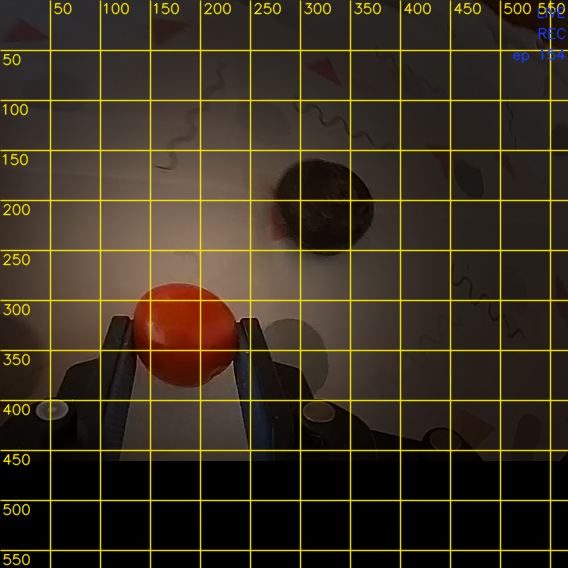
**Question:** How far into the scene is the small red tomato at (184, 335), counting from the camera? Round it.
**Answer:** 4 inches

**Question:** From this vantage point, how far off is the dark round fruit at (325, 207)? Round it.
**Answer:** 7 inches

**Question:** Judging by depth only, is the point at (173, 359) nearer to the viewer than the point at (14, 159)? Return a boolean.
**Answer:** true

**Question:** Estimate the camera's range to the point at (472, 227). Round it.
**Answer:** 9 inches

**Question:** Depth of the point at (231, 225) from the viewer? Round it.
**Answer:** 7 inches

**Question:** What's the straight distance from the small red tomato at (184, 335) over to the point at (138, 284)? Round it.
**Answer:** 2 inches

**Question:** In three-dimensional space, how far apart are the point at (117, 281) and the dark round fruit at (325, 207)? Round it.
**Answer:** 3 inches

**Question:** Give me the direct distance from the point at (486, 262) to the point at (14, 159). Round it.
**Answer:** 10 inches

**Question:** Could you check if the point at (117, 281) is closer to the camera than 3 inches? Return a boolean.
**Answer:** false

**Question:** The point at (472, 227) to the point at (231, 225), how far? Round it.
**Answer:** 6 inches

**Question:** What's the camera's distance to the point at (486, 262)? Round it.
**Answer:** 9 inches

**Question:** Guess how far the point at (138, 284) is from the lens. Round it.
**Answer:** 5 inches

